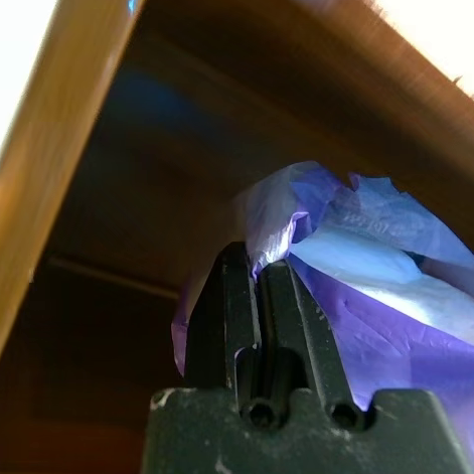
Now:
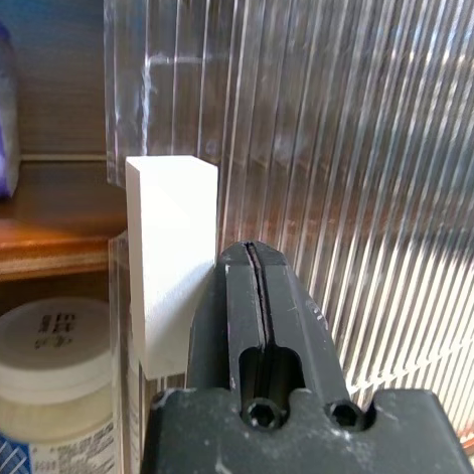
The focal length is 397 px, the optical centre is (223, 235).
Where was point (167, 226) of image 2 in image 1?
out of view
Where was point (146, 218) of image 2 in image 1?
out of view
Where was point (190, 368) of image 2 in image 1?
on the gripper
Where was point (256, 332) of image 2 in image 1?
on the gripper
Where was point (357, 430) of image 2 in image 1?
on the gripper
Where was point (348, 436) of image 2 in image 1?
on the gripper
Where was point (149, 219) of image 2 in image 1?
out of view
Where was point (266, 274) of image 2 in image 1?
on the gripper
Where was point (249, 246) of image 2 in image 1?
on the gripper
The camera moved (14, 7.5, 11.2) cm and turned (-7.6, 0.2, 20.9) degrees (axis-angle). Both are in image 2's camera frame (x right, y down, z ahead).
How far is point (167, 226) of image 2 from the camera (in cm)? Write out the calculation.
Match in image 1: out of view, so can't triangulate
Estimated depth ~ 9.1 cm
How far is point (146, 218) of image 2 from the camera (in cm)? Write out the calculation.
Match in image 1: out of view, so can't triangulate
Estimated depth ~ 8.8 cm
